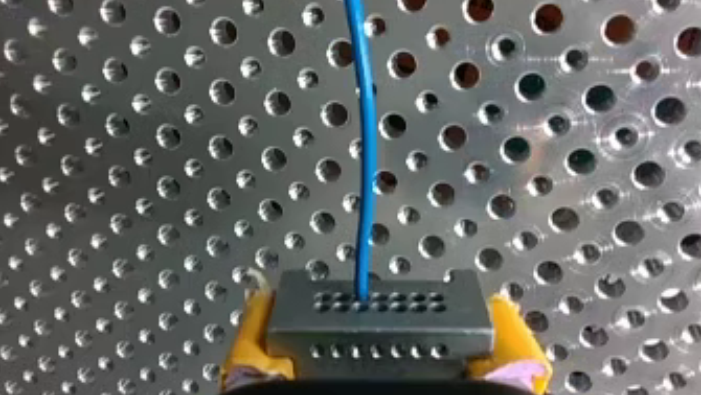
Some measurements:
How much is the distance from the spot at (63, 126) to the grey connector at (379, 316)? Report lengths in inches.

Taking depth into account, the spot at (63, 126) and the grey connector at (379, 316) are 6.9 inches apart.

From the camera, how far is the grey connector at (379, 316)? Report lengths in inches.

From the viewpoint of this photo, the grey connector at (379, 316) is 4.5 inches away.

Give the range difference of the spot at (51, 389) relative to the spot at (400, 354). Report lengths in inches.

The spot at (51, 389) is more remote from the camera than the spot at (400, 354) by 7.1 inches.

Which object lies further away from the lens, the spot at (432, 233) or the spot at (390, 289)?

Of the spot at (432, 233) and the spot at (390, 289), the one with the larger depth is the spot at (432, 233).

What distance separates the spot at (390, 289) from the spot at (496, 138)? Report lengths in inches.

The distance separating the spot at (390, 289) and the spot at (496, 138) is roughly 3.7 inches.

